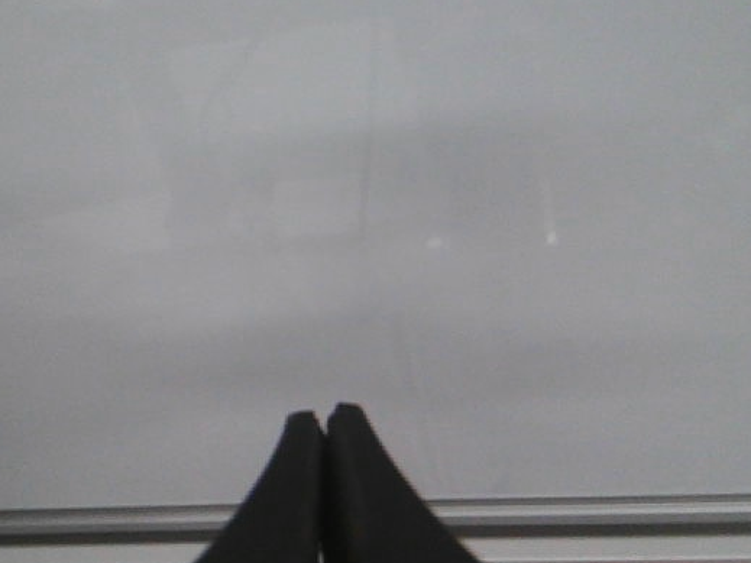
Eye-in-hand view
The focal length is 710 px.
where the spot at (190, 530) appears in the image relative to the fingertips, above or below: below
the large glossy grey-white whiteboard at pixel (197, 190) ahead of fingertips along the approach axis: 142mm
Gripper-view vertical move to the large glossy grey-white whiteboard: up
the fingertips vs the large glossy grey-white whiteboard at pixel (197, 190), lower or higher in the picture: lower
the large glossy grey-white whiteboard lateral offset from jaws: 44mm left
